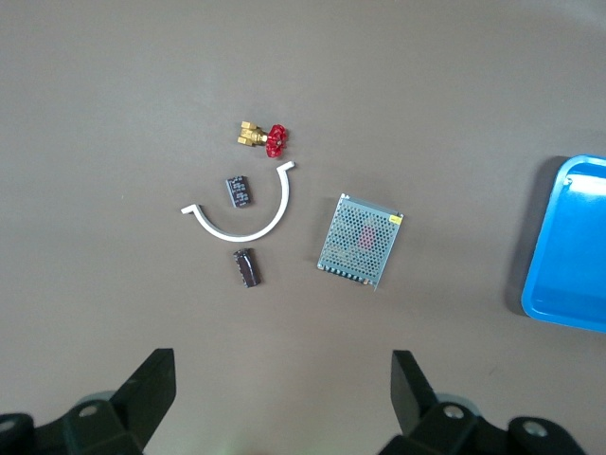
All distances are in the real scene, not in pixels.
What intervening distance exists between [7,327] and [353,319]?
2.086ft

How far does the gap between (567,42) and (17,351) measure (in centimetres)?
106.8

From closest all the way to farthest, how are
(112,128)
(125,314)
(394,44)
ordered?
(394,44) < (112,128) < (125,314)

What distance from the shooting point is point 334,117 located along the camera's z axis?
22.96 inches

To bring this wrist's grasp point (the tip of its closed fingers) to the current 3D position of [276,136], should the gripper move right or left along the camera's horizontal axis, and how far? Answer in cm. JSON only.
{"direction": "left", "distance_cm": 3.5}

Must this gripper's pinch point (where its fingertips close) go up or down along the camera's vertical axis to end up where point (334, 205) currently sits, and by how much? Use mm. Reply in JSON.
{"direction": "up", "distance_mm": 106}

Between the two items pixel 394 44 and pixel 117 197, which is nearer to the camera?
pixel 394 44

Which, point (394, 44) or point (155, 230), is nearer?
point (394, 44)

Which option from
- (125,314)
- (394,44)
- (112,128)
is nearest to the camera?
(394,44)

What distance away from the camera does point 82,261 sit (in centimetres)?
64.5

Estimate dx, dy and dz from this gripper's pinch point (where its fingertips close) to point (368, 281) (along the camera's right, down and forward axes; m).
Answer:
(0.111, 0.017, 0.425)

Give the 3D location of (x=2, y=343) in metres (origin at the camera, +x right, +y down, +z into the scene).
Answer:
(-0.565, 0.208, 0.678)

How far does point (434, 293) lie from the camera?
61.8 cm

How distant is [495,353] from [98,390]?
723 mm

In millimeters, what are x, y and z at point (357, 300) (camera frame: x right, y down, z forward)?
(88, 118, 627)

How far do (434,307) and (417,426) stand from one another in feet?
1.81

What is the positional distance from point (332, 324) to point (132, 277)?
0.36 m

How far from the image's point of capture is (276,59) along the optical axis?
0.57 meters

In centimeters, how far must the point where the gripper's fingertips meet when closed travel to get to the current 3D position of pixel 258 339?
50.7

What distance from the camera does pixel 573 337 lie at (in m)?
0.62

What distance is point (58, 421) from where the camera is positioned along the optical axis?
0.10 meters

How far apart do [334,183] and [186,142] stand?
25.4 cm

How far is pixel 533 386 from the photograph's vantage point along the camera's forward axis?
63.2 centimetres

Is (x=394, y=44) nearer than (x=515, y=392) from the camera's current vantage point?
Yes

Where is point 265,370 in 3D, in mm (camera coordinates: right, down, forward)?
(-73, 248, 657)

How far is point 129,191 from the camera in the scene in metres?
0.62

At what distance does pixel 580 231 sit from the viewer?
587 mm
